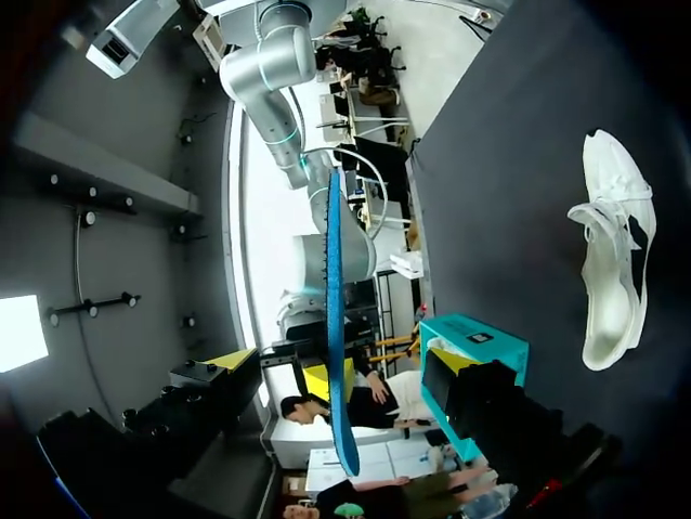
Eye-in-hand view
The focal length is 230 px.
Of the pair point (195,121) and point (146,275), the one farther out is point (195,121).
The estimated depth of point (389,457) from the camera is 2.10 m.
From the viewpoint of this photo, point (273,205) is 3.17 m away.
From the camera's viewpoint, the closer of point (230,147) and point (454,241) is point (454,241).
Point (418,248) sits 2.69 m from the camera.
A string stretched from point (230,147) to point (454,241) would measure 3.42 m.
